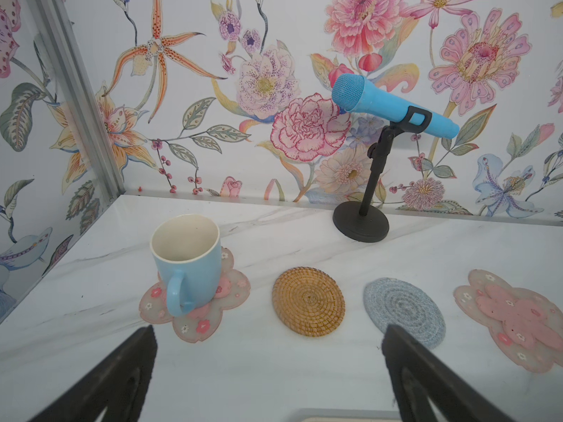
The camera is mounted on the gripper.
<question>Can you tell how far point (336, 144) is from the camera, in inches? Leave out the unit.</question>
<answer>20.0</answer>
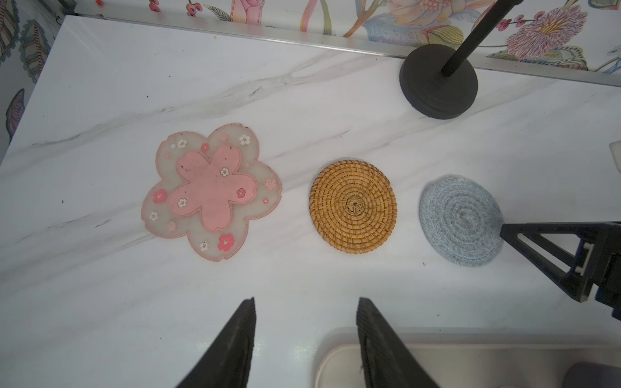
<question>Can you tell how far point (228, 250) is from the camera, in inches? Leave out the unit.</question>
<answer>9.5</answer>
